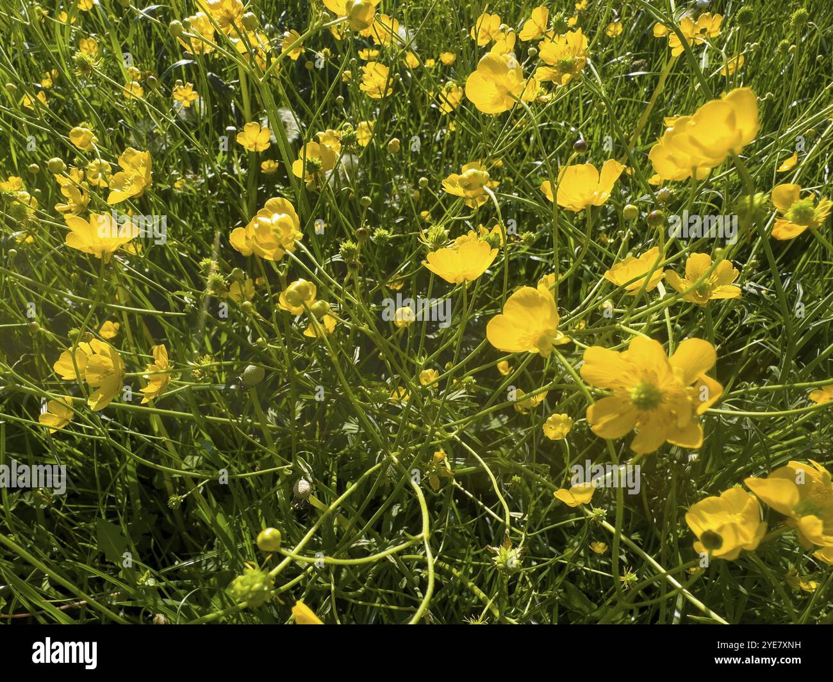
The vector from the pale yellow flower in background seen at <637, 271> to the drooping flower head seen at <527, 322> has a length of 3.8 cm.
The vector from the bright yellow flower facing camera seen at <652, 391> to the surface at <831, 550> has a length of 5.5 cm.
The vector from the surface at <93, 483> to the surface at <730, 427> has a length of 22.2 cm.
Looking through the camera, the drooping flower head seen at <527, 322> is about 16.7 cm away.
